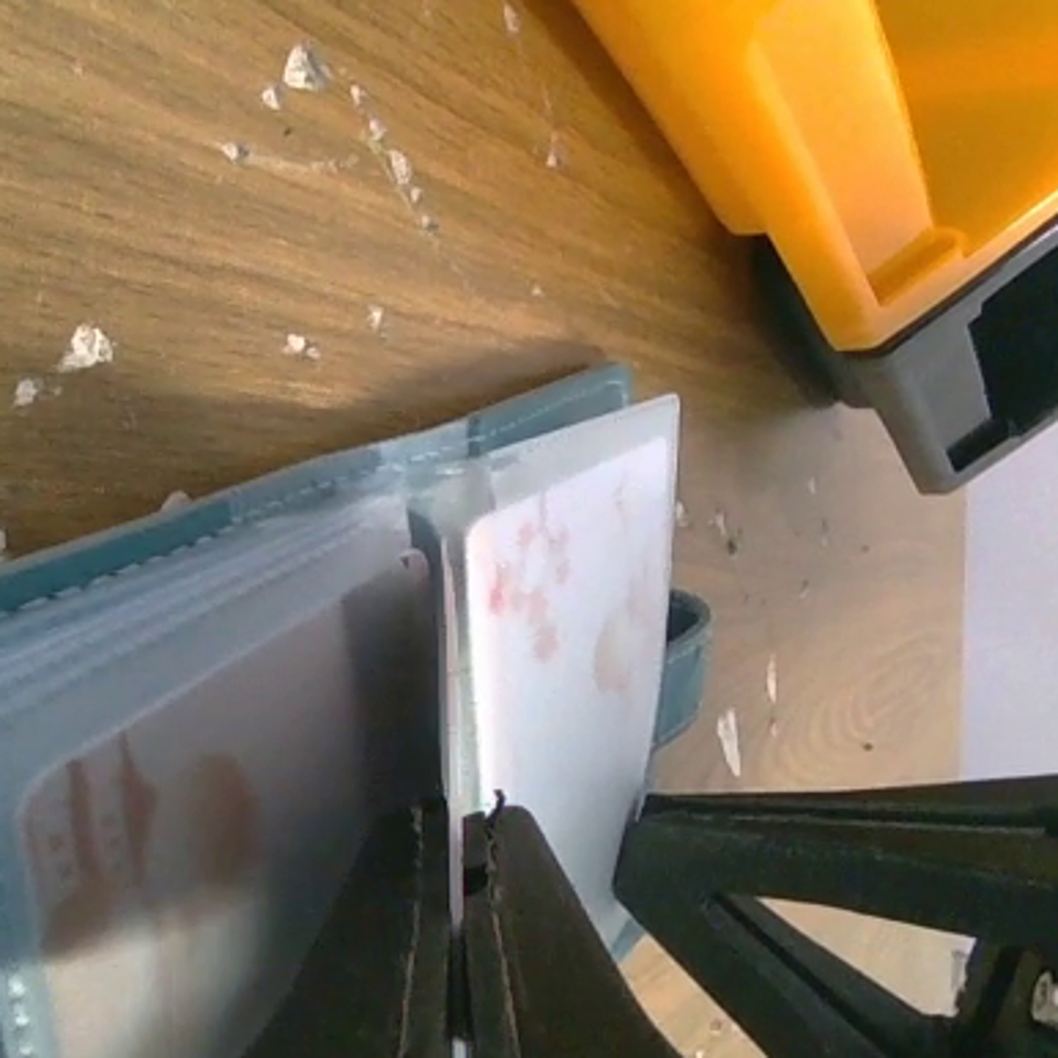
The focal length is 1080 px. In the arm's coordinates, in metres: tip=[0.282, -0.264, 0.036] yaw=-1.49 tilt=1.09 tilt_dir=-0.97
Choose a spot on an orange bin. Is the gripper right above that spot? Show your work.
Orange bin: at (851, 119)
Where the gripper would land: (346, 856)
Gap right in the image ≈ 0.088 m
Gap up in the image ≈ 0.090 m
Image right, in the arm's axes = (cos(yaw), sin(yaw)) = (cos(-1.49), sin(-1.49)) = (0.081, -0.997)
Image up, in the arm's axes = (-sin(yaw), cos(yaw)) = (0.997, 0.081)
Move = gap right × image right + gap up × image up = 0.088 × (0.081, -0.997) + 0.090 × (0.997, 0.081) = (0.097, -0.080) m
Goal = tip + move = (0.282, -0.264) + (0.097, -0.080) = (0.379, -0.344) m
Distance to move = √(0.097² + (-0.080)²) = 0.126 m
Lined up (within 0.02 m)? 0.126 ≥ 0.02, so no
